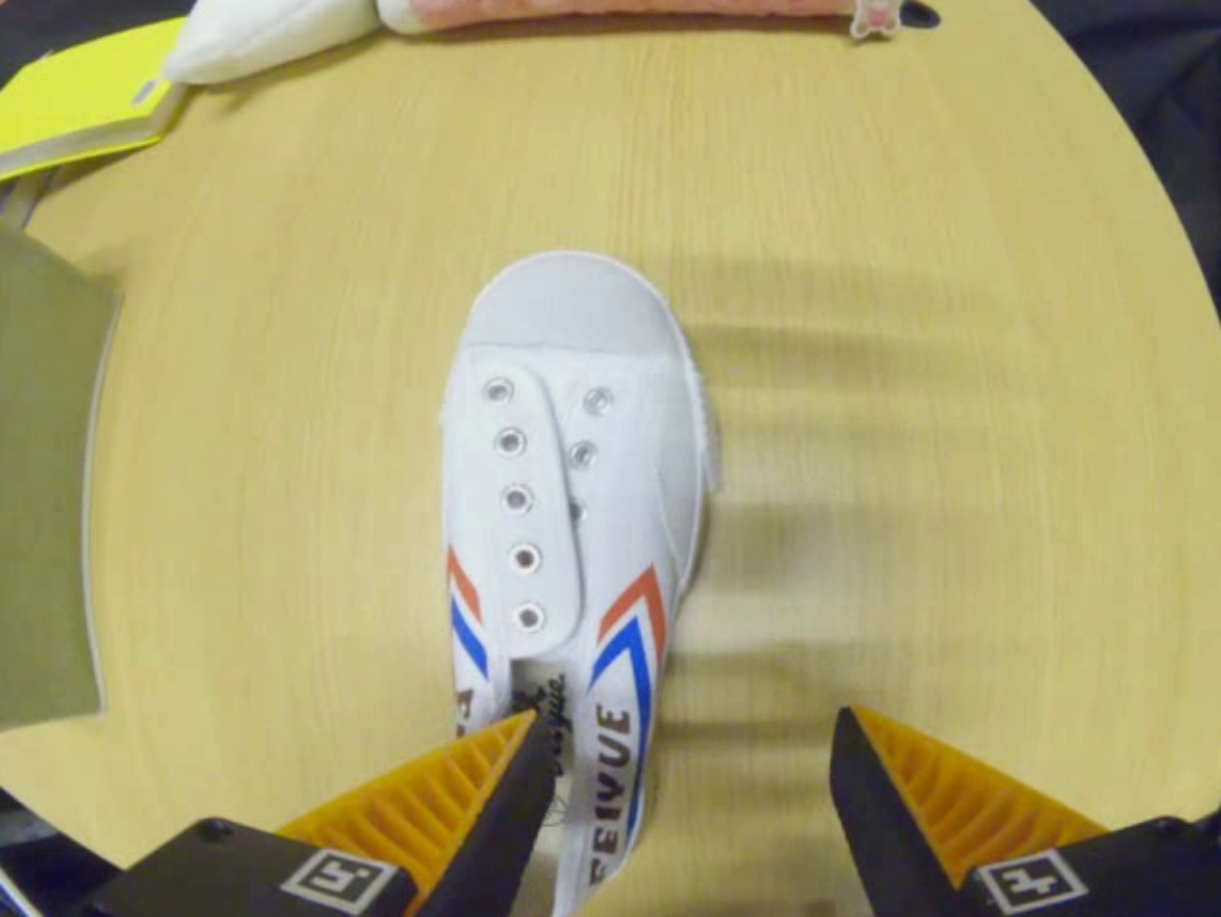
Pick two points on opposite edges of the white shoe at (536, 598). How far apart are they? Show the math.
Real span ≈ 6.6 cm
Opposite edges: (445, 598), (678, 598)
Span in pixels = 678 - 445 = 233 px
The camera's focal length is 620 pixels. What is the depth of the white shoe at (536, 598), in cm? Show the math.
Depth = focal length · real span / span in pixels = 620 · 6.6 / 233 = 17.6 cm
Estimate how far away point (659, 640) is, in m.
0.17
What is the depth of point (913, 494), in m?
0.21
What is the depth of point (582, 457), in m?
0.17
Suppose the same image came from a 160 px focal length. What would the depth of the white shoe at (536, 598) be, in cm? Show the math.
Depth = focal length · real span / span in pixels = 160 · 6.6 / 233 = 4.5 cm
